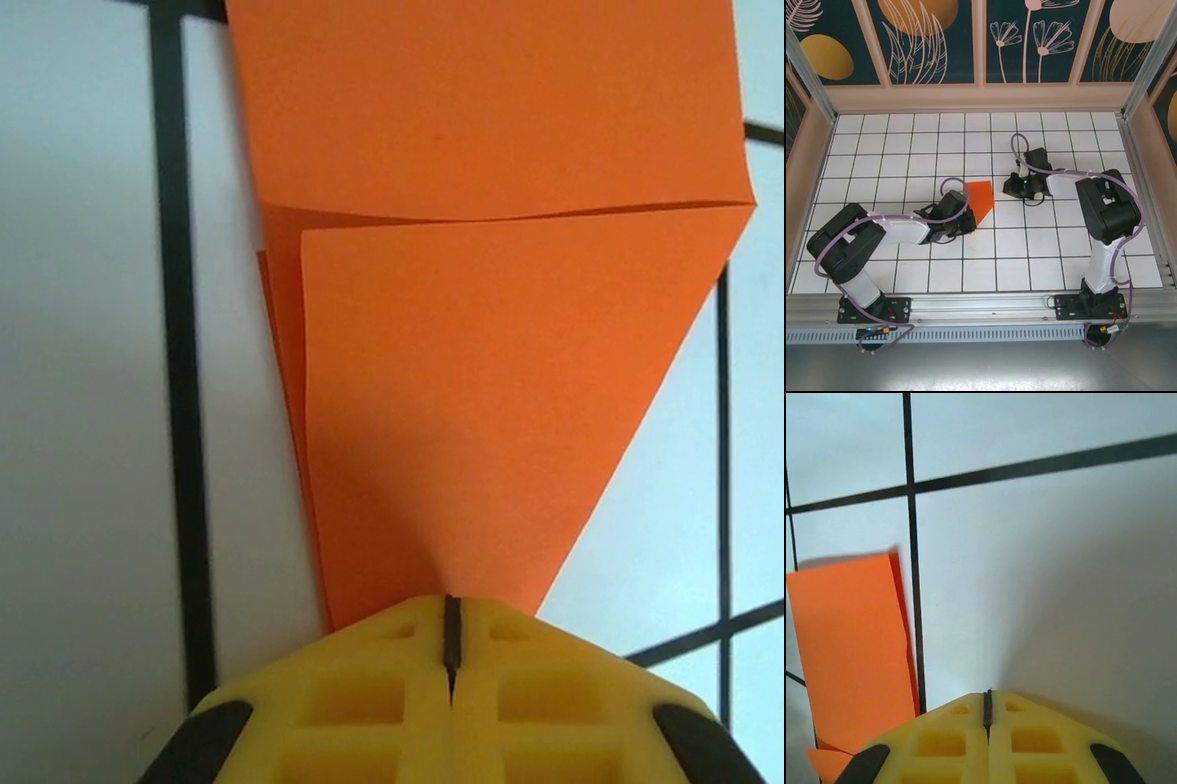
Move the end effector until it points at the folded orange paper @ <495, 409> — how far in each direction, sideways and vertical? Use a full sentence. To face the folded orange paper @ <495, 409> head-on, the hand should translate 0.6 cm right and 2.8 cm up.
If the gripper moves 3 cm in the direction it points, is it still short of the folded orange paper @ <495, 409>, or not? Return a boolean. false
